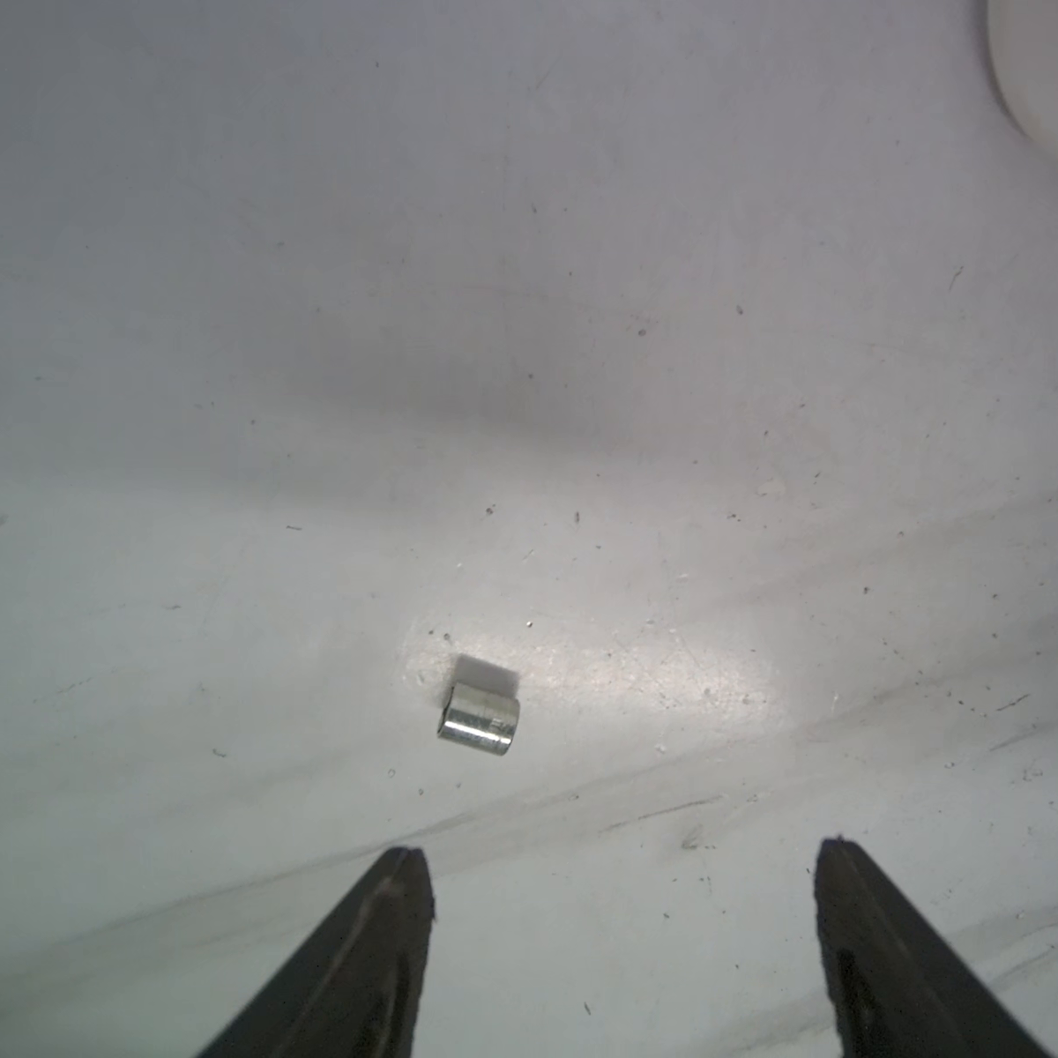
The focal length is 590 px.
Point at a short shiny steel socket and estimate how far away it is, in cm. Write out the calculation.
Location: (480, 718)
Edges: (445, 709), (515, 729)
Apparent size = sqrt((515 - 445)^2 + (729 - 709)^2) = 73 px
Actual size: about 2.0 cm
Distance from the camera = focal length * actual size / apparent size = 590 * 2.0 / 73 = 16.2 cm
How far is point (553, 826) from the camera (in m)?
0.195
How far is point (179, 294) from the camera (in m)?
0.137
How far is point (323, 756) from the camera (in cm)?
17.3
